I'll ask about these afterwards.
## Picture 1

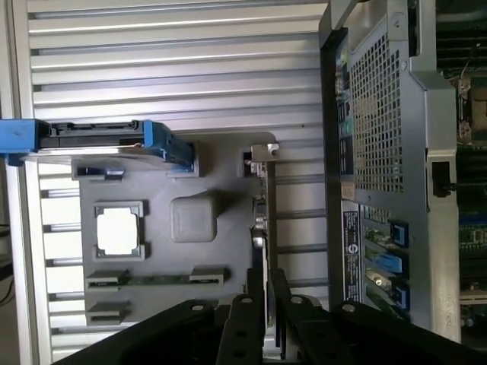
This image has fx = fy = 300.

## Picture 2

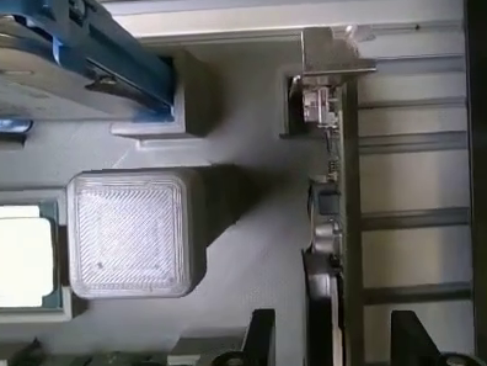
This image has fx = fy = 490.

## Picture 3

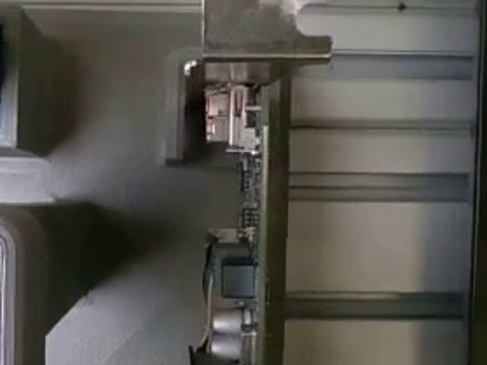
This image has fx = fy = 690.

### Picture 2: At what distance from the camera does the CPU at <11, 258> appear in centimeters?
I'd estimate 24.7 centimeters.

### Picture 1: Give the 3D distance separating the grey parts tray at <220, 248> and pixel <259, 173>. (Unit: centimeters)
It comes to 11.7 centimeters.

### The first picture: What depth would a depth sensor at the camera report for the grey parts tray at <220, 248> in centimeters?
Maybe 33.2 centimeters.

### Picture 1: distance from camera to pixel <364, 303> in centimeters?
Approximately 31.5 centimeters.

